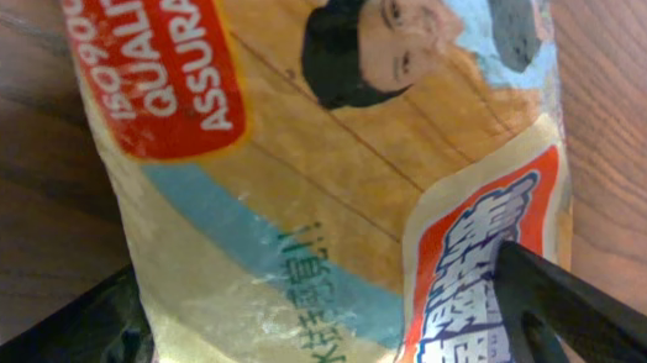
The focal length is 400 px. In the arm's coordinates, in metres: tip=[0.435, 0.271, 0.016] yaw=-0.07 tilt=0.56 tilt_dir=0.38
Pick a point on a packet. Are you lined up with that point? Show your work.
Packet: at (315, 54)
Going straight down, the gripper lands at: (312, 286)
Error right in the image ≈ -0.012 m
Error up in the image ≈ 0.053 m
Image right, in the arm's axes = (cos(yaw), sin(yaw)) = (cos(-0.07), sin(-0.07)) = (0.998, -0.070)
Image up, in the arm's axes = (-sin(yaw), cos(yaw)) = (0.070, 0.998)
Move = error right × image right + error up × image up = -0.012 × (0.998, -0.070) + 0.053 × (0.070, 0.998) = (-0.008, 0.054) m
Goal = tip + move = (0.435, 0.271) + (-0.008, 0.054) = (0.427, 0.325) m
Distance to move = √((-0.008)² + 0.054²) = 0.055 m
Lined up (within 0.02 m)? 0.055 ≥ 0.02, so no
